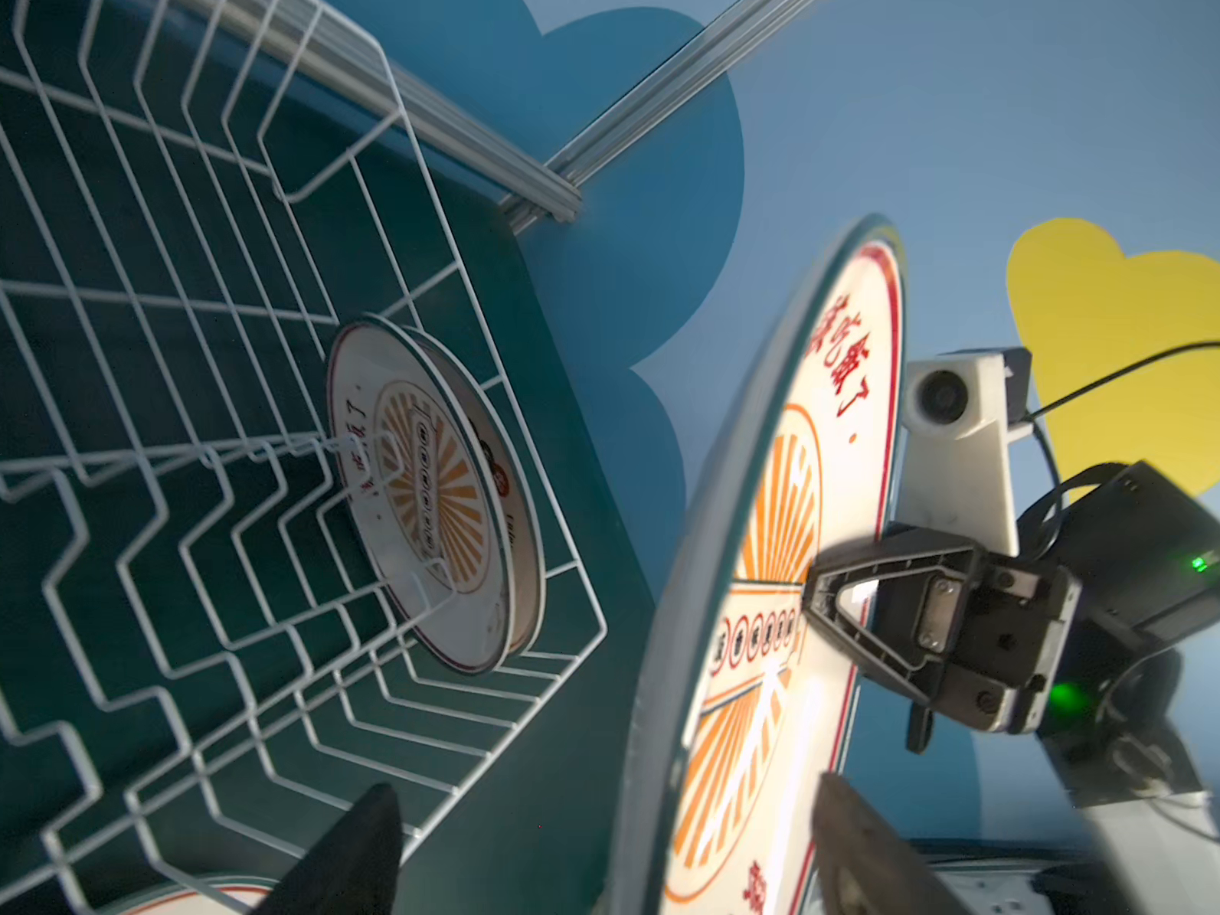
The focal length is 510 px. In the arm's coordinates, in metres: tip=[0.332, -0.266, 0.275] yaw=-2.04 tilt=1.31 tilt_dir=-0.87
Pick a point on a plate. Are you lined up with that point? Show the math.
Plate: at (419, 479)
Where the gripper would land if lowered straight down: (601, 801)
Gap right in the picture ≈ 0.052 m (measured in the arm's xy plane; from this camera angle, the point appears left of the landing spot)
Gap up in the picture ≈ 0.183 m
Picture right, in the arm's axes = (cos(yaw), sin(yaw)) = (cos(-2.04), sin(-2.04)) = (-0.452, -0.892)
Picture up, in the arm's axes = (-sin(yaw), cos(yaw)) = (0.892, -0.452)
Move = gap right * picture right + gap up * picture up = 0.052 * (-0.452, -0.892) + 0.183 * (0.892, -0.452) = (0.140, -0.129) m
Target = tip + move = (0.332, -0.266) + (0.140, -0.129) = (0.472, -0.395) m
Distance to move = sqrt(0.140^2 + (-0.129)^2) = 0.190 m
Lined up (within 0.02 m)? 0.190 >= 0.02, so no
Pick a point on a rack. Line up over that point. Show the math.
Rack: at (148, 211)
Where the gripper would land if lowered straight down: (601, 801)
Gap right in the picture ≈ -0.114 m
Gap up in the picture ≈ 0.289 m
Picture right, in the arm's axes = (cos(yaw), sin(yaw)) = (cos(-2.04), sin(-2.04)) = (-0.452, -0.892)
Picture up, in the arm's axes = (-sin(yaw), cos(yaw)) = (0.892, -0.452)
Move = gap right * picture right + gap up * picture up = -0.114 * (-0.452, -0.892) + 0.289 * (0.892, -0.452) = (0.309, -0.029) m
Target = tip + move = (0.332, -0.266) + (0.309, -0.029) = (0.641, -0.295) m
Distance to move = sqrt(0.309^2 + (-0.029)^2) = 0.310 m
Already lined up (within 0.02 m)? 0.310 >= 0.02, so no
